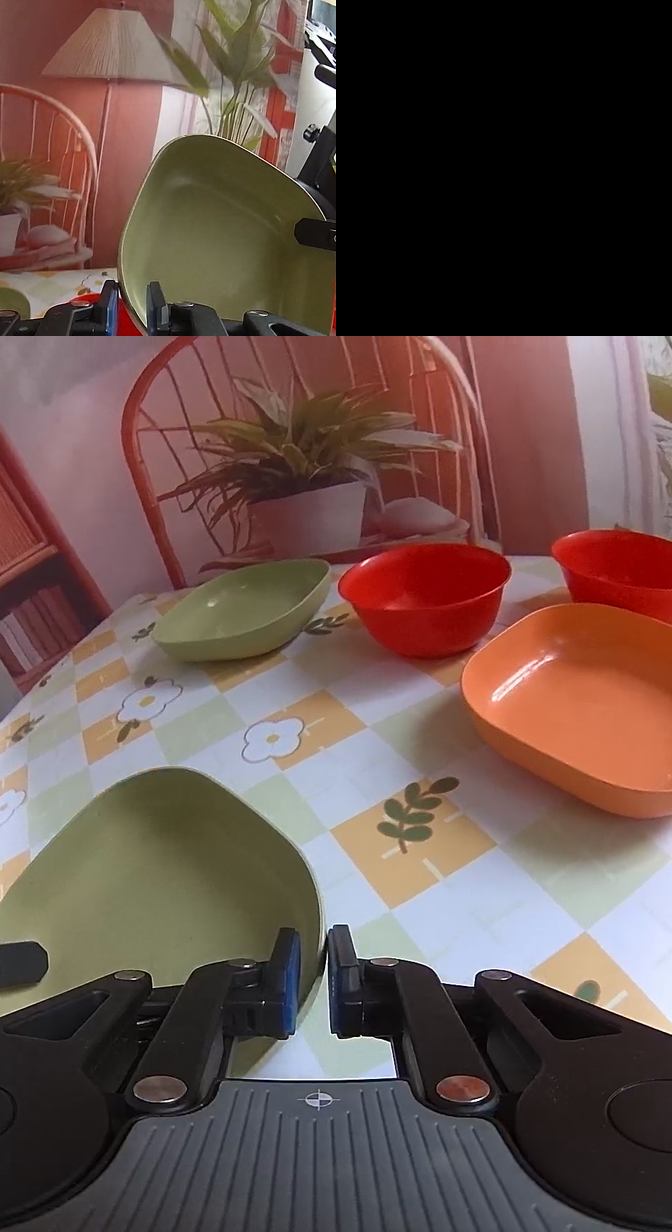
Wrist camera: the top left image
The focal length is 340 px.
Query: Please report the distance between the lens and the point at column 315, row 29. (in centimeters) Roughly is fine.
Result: 88 cm.
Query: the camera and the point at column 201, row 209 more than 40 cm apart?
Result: Nope.
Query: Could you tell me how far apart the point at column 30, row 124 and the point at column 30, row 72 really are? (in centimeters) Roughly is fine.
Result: 9 cm.
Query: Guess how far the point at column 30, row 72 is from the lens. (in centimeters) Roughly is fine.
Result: 51 cm.
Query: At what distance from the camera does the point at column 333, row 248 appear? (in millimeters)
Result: 196 mm.
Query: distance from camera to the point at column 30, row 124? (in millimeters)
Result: 543 mm.
